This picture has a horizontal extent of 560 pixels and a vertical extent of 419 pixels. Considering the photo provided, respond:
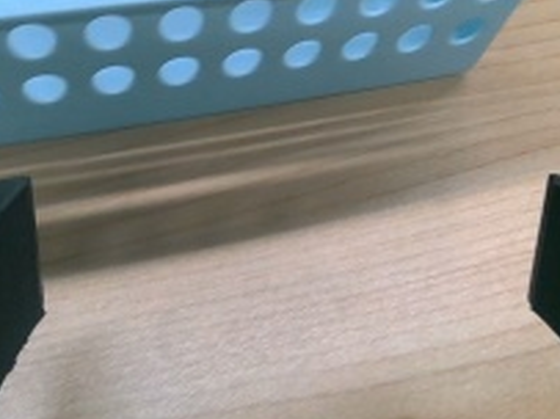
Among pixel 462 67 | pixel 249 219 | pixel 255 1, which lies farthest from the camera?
pixel 462 67

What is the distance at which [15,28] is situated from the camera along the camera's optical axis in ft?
0.35

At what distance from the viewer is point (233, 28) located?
0.13 metres

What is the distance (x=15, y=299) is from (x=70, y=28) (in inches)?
2.23

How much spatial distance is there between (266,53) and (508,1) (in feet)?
0.21

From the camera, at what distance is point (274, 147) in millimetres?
156

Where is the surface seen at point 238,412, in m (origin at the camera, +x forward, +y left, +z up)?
(0.124, 0.009, -0.041)

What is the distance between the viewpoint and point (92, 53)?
0.12 m

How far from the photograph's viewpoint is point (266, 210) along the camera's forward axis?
0.15 meters

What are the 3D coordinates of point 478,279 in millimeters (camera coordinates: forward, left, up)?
(149, -47, -16)

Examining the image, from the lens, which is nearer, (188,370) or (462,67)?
(188,370)

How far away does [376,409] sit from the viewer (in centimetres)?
13.0

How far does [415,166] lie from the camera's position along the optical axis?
0.16m

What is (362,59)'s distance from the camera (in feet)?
0.50

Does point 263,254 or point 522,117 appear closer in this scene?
point 263,254

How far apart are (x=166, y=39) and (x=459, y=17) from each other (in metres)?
0.07

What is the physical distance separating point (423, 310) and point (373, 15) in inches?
2.71

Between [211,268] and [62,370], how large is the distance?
3.9 cm

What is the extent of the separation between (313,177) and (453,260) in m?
0.04

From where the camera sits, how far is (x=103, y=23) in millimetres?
113

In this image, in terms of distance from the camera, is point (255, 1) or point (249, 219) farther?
point (249, 219)

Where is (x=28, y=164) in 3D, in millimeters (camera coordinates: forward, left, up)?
(142, 62, 11)

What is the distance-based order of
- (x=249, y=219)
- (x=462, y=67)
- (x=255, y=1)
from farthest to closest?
1. (x=462, y=67)
2. (x=249, y=219)
3. (x=255, y=1)
